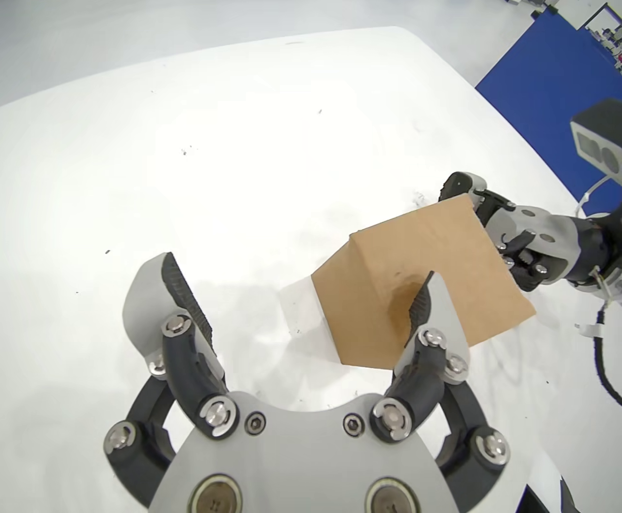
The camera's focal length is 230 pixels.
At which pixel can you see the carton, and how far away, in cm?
438,253, 12.5 centimeters
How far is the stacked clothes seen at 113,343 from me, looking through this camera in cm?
I can't spot any stacked clothes.
